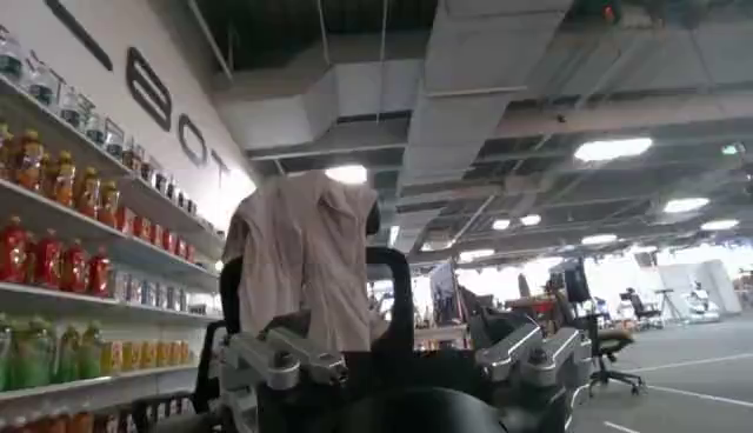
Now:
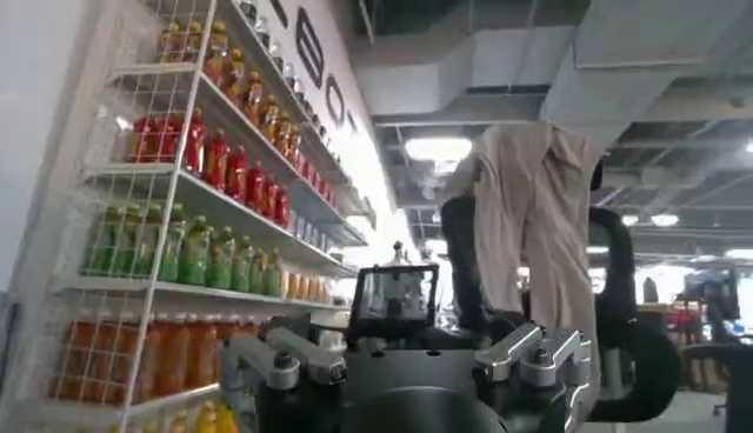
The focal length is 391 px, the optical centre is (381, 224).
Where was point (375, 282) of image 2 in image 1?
hidden
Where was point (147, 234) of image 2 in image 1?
out of view
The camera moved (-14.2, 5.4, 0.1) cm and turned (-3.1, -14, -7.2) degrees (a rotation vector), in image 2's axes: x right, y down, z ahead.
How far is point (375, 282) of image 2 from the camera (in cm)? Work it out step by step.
Same point in image 1: hidden, so can't triangulate
Depth by eye ≈ 155.0 cm
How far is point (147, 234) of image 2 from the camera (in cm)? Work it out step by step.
Same point in image 1: out of view, so can't triangulate
Depth by eye ≈ 82.7 cm
